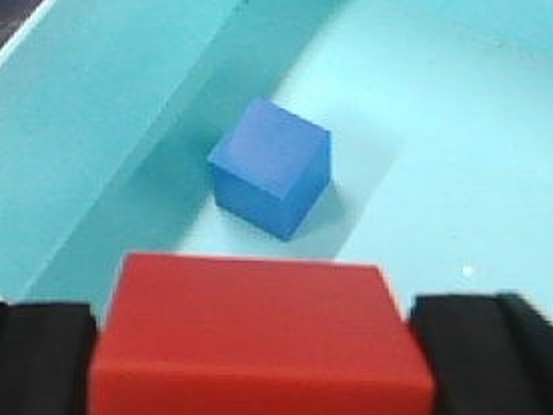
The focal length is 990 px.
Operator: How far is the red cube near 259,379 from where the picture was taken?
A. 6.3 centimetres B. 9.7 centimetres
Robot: B
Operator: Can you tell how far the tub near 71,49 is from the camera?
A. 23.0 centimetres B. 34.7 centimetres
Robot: B
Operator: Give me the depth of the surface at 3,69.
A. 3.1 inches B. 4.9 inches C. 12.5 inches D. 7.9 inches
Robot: C
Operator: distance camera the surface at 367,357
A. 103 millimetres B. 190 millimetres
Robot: A
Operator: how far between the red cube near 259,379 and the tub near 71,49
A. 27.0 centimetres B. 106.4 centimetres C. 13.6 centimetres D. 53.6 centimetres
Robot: A
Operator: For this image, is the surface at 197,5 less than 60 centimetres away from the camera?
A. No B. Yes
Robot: B
